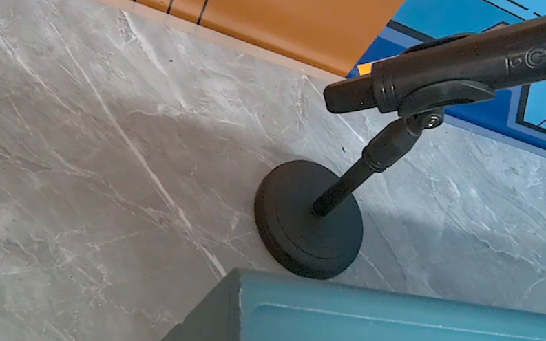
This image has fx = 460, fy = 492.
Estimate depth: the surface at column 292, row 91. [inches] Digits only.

20.9

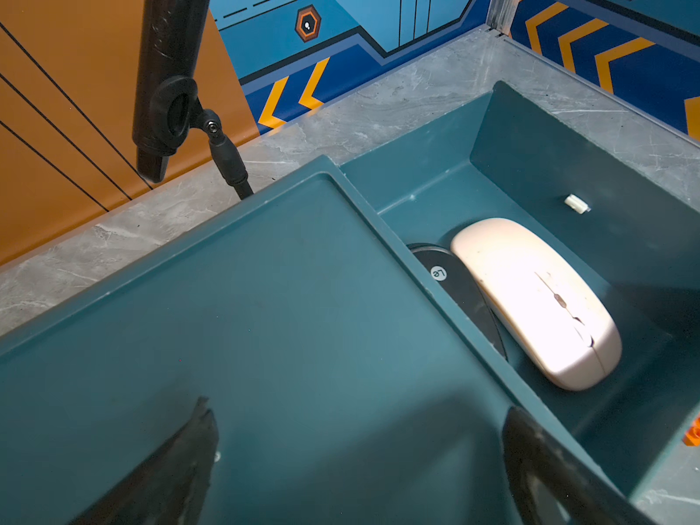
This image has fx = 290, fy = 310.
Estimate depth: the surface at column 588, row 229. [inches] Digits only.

7.9

